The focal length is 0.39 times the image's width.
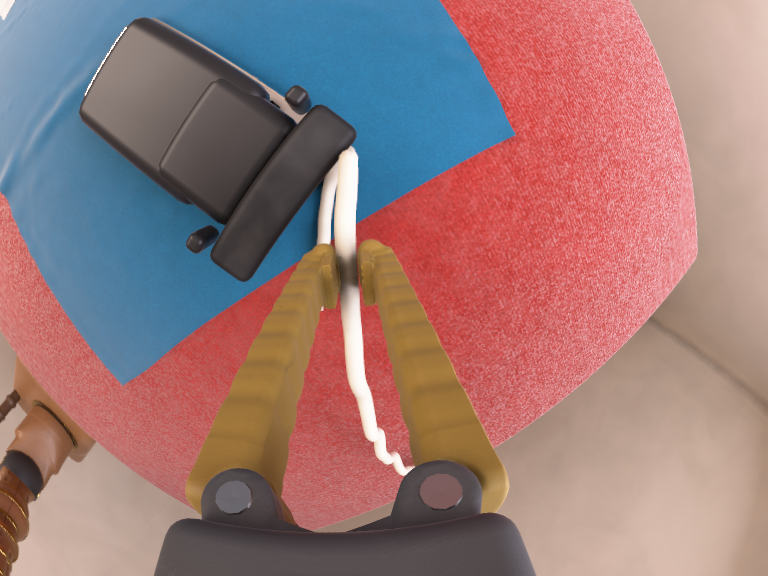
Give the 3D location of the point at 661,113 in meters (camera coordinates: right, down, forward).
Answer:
(0.597, -0.375, 0.360)

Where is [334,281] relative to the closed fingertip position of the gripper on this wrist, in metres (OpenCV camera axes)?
(-0.008, 0.010, -0.020)

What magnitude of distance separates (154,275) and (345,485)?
0.59 metres

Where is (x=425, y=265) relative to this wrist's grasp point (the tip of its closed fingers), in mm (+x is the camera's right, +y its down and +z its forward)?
(85, -16, 180)

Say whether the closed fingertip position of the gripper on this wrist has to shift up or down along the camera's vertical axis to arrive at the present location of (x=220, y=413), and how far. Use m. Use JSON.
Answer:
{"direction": "down", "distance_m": 0.054}

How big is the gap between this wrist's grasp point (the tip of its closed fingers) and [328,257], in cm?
2.8

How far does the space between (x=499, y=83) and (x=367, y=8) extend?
0.20 metres

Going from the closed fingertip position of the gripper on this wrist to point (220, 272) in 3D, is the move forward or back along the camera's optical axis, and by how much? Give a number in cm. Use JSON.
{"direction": "forward", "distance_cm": 13.6}

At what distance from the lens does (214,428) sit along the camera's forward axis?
0.234ft

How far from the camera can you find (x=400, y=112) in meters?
0.33

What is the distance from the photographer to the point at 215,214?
10.06 inches

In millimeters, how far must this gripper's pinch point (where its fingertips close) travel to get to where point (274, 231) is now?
81

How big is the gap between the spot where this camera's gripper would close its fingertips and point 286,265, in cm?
18.0

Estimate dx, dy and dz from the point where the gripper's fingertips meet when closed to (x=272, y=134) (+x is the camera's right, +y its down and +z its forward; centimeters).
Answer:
(-7.5, -12.6, 0.4)

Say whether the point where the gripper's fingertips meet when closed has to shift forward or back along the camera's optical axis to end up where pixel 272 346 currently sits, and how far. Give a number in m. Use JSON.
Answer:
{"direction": "back", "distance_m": 0.121}

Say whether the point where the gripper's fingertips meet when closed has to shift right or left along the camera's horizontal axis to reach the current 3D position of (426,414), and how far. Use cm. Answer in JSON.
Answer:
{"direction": "right", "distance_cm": 3.9}

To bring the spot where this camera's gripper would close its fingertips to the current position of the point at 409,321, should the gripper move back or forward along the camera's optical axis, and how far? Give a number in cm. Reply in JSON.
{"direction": "back", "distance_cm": 10.5}

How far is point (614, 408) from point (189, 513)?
267.9cm

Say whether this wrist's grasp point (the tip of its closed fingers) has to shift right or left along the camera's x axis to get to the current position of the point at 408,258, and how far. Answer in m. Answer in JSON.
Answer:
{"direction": "right", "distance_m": 0.061}

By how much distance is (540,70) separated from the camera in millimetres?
320
